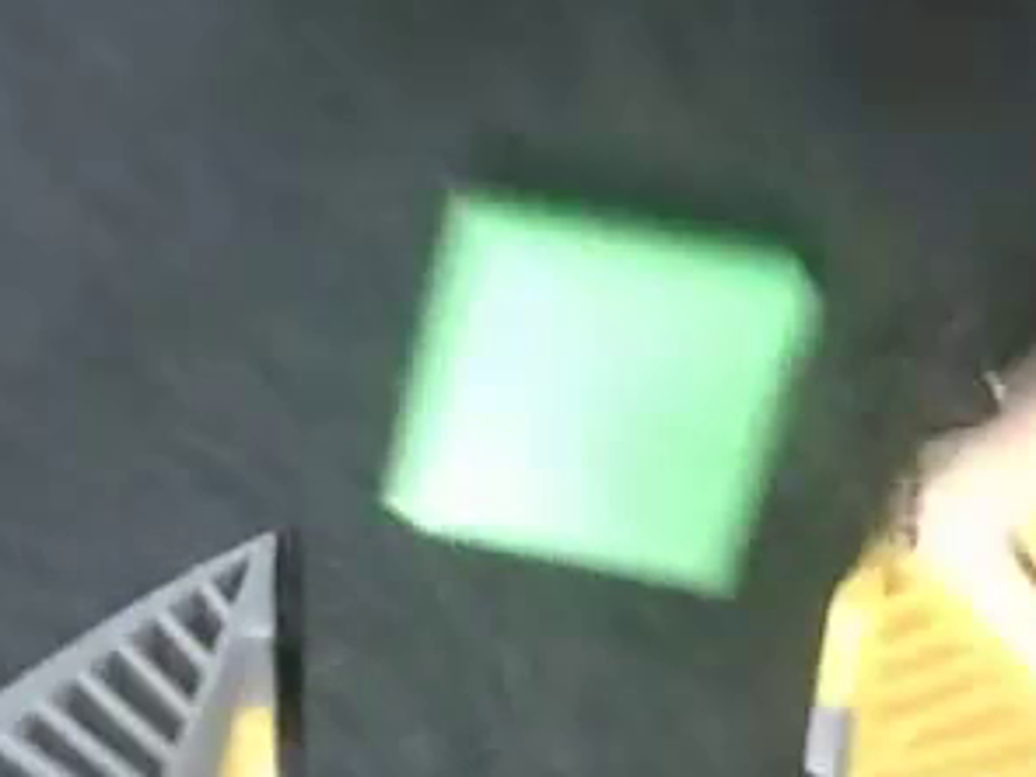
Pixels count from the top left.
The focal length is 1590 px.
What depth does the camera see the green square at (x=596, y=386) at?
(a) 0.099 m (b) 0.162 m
b
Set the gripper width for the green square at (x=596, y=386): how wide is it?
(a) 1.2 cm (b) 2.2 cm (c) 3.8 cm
c
